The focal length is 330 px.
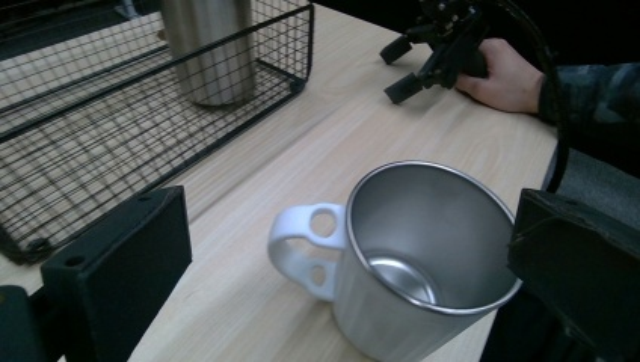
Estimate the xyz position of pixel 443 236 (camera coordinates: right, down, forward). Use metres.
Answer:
(0.079, 0.035, 0.210)

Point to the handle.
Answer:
(307, 246)

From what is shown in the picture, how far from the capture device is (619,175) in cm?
130.4

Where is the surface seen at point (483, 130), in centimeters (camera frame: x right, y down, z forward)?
(19.0, -5.9, 38.0)

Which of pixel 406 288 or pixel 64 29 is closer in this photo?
pixel 406 288

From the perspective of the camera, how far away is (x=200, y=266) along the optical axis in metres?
0.244

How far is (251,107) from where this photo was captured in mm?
374

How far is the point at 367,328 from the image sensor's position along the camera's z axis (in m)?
0.177

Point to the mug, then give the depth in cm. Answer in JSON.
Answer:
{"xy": [423, 257], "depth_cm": 23.0}

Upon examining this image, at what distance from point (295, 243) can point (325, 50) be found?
0.330 meters

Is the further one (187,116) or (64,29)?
(64,29)

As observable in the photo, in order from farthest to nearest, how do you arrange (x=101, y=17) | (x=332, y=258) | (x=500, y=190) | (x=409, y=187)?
(x=101, y=17) → (x=500, y=190) → (x=332, y=258) → (x=409, y=187)

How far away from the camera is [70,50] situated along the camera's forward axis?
0.438m

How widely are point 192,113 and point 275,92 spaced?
0.328 ft

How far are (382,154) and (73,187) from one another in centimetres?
28.8

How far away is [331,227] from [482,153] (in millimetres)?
196

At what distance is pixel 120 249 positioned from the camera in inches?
2.46

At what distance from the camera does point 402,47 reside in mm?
445

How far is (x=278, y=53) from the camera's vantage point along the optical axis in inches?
18.23
